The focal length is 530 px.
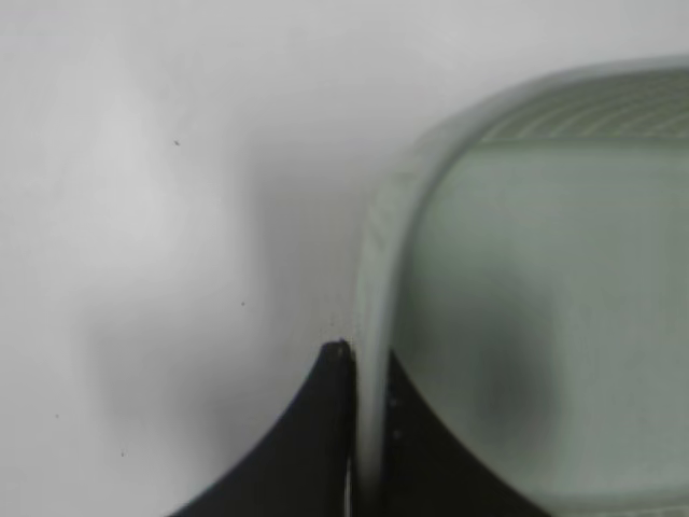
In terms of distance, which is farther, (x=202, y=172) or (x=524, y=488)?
(x=524, y=488)

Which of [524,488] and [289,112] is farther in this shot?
[524,488]

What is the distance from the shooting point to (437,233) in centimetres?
15.5

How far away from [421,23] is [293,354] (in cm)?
10.3

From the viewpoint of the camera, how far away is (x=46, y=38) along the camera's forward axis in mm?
136

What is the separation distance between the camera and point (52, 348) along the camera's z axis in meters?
0.150

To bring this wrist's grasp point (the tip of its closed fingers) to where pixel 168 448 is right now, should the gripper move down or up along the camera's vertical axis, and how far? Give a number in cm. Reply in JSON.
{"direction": "down", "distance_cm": 2.9}

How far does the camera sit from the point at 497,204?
0.155 meters

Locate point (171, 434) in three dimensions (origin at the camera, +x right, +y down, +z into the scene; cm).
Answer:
(-5.3, 5.7, 15.9)

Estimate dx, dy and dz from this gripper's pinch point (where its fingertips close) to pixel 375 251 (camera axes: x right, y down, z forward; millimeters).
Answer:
(6, -30, 37)

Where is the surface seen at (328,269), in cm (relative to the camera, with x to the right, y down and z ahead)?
(-0.6, 0.8, 15.7)

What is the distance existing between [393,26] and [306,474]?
0.121 metres

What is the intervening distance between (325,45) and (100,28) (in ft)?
0.191

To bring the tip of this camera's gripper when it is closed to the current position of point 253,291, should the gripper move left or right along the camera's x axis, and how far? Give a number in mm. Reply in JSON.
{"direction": "left", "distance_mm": 30}

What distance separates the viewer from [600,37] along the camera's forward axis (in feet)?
0.509

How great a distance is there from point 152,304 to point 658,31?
0.550 feet

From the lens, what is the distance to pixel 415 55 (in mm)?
150

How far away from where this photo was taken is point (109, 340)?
152 mm

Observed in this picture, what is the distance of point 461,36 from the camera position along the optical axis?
151mm

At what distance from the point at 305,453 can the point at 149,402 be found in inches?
3.85

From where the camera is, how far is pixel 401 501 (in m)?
0.064

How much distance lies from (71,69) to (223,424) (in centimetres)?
10.8

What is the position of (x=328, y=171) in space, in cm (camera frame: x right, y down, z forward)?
(-0.6, -2.1, 15.2)

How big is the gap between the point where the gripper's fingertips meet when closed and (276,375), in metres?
0.048

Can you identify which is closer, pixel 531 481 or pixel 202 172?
pixel 202 172
